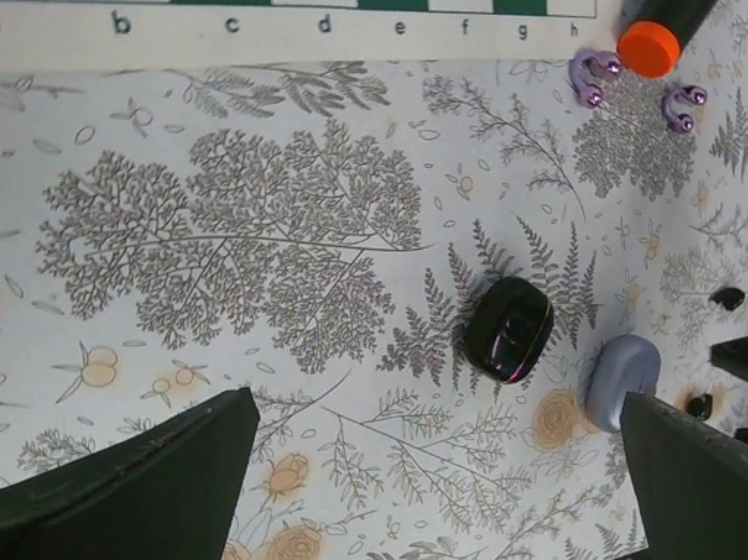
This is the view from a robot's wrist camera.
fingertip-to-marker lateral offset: right: 13 centimeters
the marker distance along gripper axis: 26 centimeters
